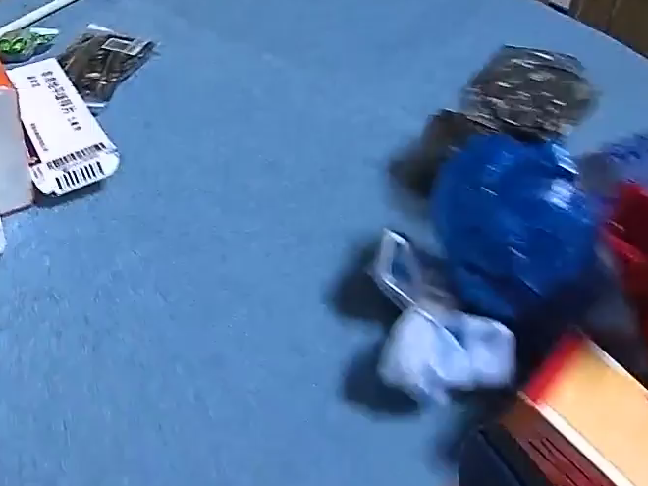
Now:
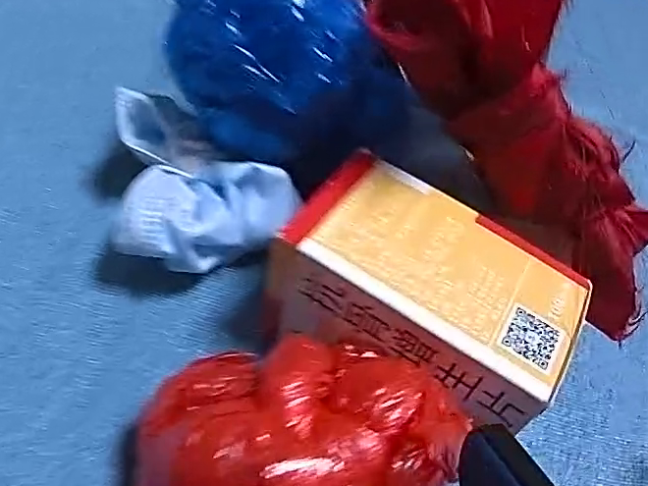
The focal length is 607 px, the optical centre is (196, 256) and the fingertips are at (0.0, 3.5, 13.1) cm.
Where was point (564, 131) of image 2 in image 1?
out of view
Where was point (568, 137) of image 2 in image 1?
out of view
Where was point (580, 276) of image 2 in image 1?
out of view
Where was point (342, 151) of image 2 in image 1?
[559, 324]
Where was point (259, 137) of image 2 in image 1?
[499, 302]
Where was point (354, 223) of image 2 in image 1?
[575, 395]
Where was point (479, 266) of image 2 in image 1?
out of view
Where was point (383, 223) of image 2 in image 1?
[594, 398]
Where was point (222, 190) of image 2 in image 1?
[461, 339]
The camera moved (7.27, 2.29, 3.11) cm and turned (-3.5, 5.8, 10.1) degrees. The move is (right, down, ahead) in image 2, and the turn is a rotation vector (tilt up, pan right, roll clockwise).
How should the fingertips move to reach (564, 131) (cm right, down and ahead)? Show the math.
In image 1: out of view, so can't triangulate
Estimated depth ≈ 14.1 cm
Right of the camera ≈ 10.1 cm
Down from the camera ≈ -3.4 cm
From the fingertips = (right, down, depth) - fingertips = (10.1, -3.4, 14.1) - (0.0, 3.5, 13.1) = (10.1, -6.9, 1.0) cm
Would closing now pinch that exact spot? no
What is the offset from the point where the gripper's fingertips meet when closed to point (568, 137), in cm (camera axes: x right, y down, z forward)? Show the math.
In image 1: out of view, so can't triangulate
Estimated depth ≈ 14.0 cm
Right of the camera ≈ 10.1 cm
Down from the camera ≈ -3.2 cm
From the fingertips = (right, down, depth) - fingertips = (10.1, -3.2, 14.0) - (0.0, 3.5, 13.1) = (10.1, -6.7, 0.9) cm
Would closing now pinch that exact spot? no
